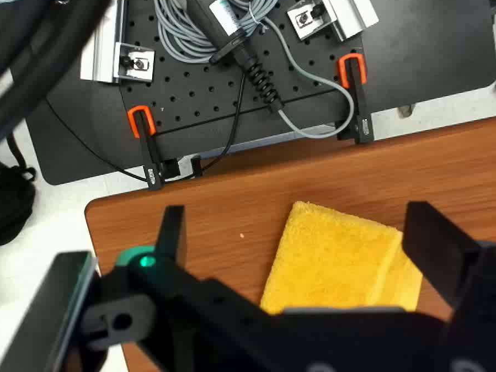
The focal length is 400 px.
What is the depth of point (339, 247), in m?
0.489
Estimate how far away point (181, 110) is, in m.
0.527
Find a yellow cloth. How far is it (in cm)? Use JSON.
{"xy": [337, 261], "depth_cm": 49.3}
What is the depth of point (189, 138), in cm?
54.2
